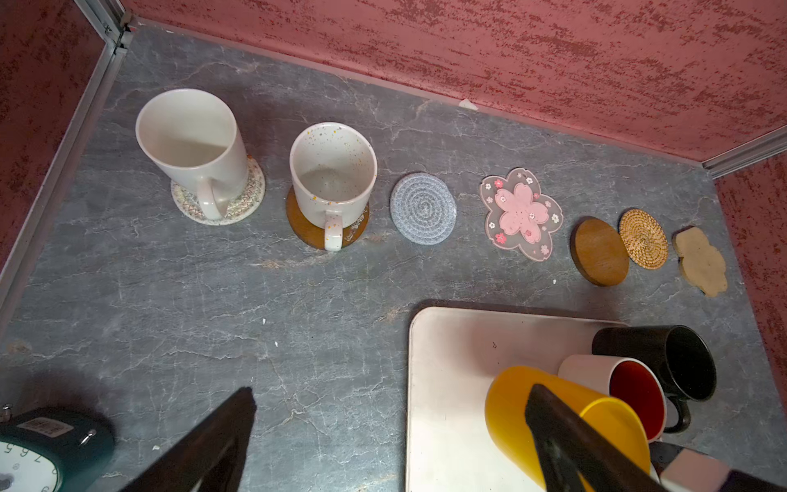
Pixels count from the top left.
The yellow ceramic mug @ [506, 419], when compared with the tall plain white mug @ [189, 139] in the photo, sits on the right.
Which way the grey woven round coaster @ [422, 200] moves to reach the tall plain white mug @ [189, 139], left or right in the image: left.
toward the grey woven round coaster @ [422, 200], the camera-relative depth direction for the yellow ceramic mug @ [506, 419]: farther
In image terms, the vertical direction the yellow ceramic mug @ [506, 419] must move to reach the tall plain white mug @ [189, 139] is up.
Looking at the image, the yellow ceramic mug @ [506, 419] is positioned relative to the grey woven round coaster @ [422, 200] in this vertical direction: down.
